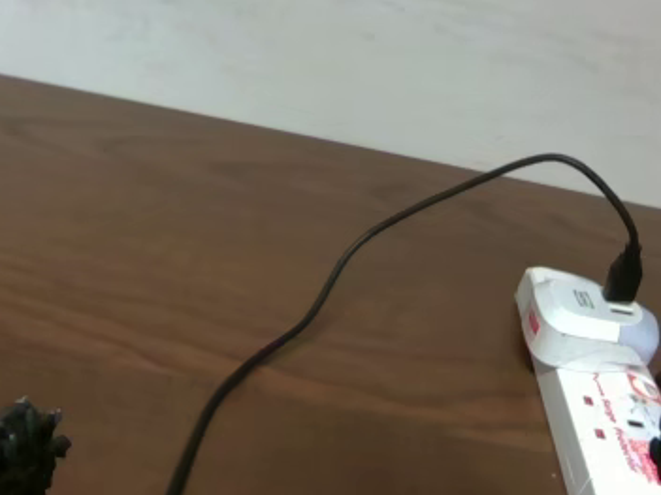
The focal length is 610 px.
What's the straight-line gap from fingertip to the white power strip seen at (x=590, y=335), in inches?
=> 10.6
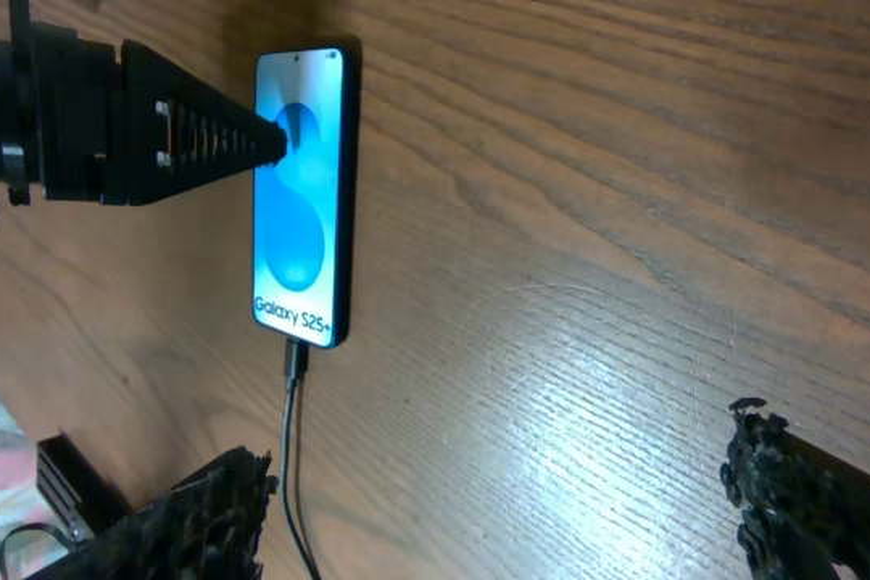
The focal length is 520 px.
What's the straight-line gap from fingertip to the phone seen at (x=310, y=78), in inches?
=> 9.3
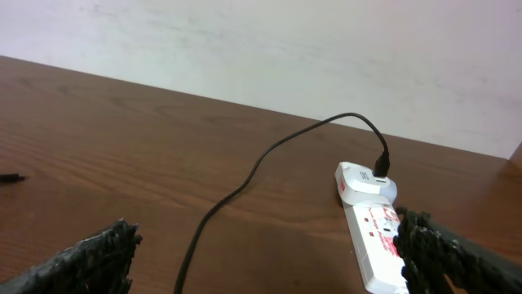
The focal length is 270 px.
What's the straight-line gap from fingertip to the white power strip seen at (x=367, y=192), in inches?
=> 10.6
